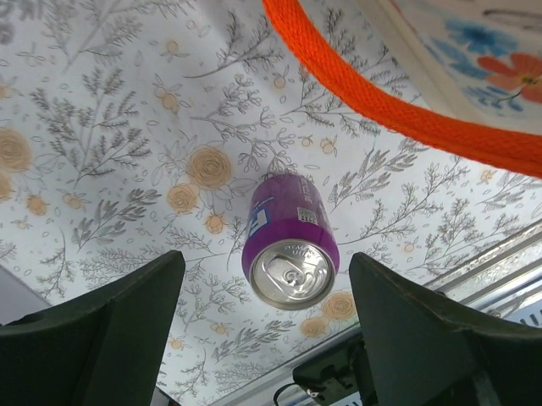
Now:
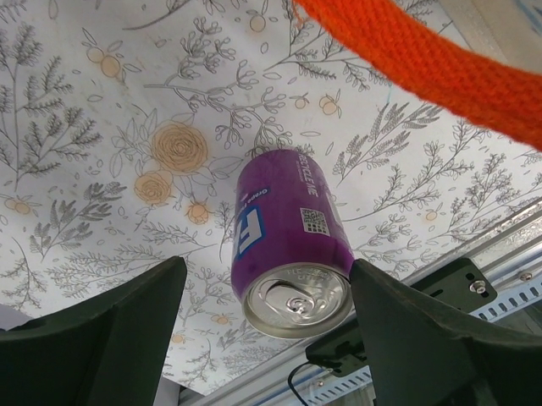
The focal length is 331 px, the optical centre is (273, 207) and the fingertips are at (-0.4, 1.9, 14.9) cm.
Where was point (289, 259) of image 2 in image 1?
[286, 236]
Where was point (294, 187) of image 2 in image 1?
[294, 195]
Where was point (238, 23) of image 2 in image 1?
[265, 80]
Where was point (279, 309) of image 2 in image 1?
[276, 280]
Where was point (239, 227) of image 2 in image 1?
[249, 222]
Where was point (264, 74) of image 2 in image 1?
[281, 118]
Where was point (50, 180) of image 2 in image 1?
[103, 182]
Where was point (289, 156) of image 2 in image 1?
[293, 178]
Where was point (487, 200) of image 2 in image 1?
[456, 238]
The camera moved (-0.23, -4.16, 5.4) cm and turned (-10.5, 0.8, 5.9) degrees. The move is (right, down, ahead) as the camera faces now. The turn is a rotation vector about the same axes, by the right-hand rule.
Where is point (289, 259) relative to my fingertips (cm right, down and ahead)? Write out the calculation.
In image 1: (286, 236)
Lens distortion: small
Without the rotation = (286, 236) rotated by (10.5, -0.8, -5.9) degrees = (281, 174)
Shift in y = 174 - 259 = -85 px
Pixels from centre = 174 - 207 = -33 px
Depth = (focal length * move down - pixels from centre * move ahead) / shift = (331 * (-4.16) - (-33) * 5.4) / (-85) = (-1376.96 - (-178.2)) / (-85) = -1198.76 / (-85) = 14.1 cm
Right of the camera = (x - centre x) * depth / focal length = (289 - 273) * 14.1 / 331 = 0.7 cm
Down from the camera = (y - centre y) * depth / focal length = (259 - 207) * 14.1 / 331 = 2.2 cm
From the fingertips = (right, down, depth) - fingertips = (0.7, 2.2, 14.1) - (-0.4, 1.9, 14.9) = (1.1, 0.3, -0.8) cm
Between the fingers? yes
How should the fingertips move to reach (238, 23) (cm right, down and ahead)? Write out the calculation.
In image 1: (265, 80)
Lens distortion: small, but the shift is too small to rely on once the turn is undone
Depth by eye: about 19.2 cm
Right of the camera: about -2.0 cm
Down from the camera: about -10.9 cm
From the fingertips = (right, down, depth) - fingertips = (-2.0, -10.9, 19.2) - (-0.4, 1.9, 14.9) = (-1.6, -12.8, 4.3) cm
Between the fingers? no
